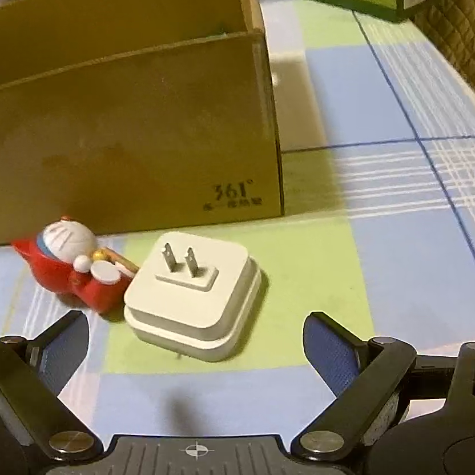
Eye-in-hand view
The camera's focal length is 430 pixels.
Would a rightward swipe starting at the white plug adapter, as seen by the camera, head toward the red toy?
1. yes
2. no
-> 2
Which direction, left or right in the image, do you nudge the white plug adapter to move it farther from the red toy?
1. left
2. right
-> 2
